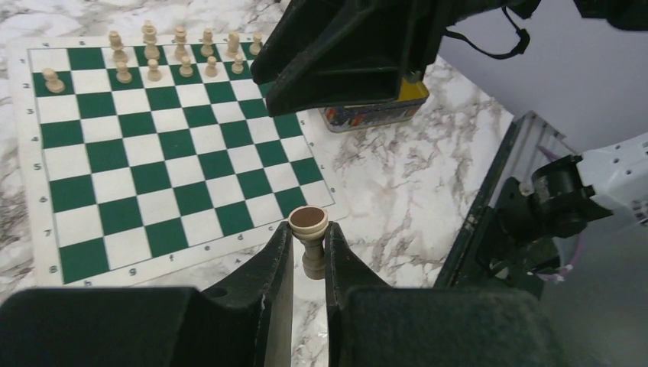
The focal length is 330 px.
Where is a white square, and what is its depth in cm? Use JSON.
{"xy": [201, 225], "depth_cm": 37.0}
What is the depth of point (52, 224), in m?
0.321
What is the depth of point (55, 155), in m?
0.350
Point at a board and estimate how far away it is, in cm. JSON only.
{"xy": [167, 175], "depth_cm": 38.2}
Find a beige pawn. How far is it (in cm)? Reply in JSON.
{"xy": [55, 84], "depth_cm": 37.8}
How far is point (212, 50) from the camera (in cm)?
47.8
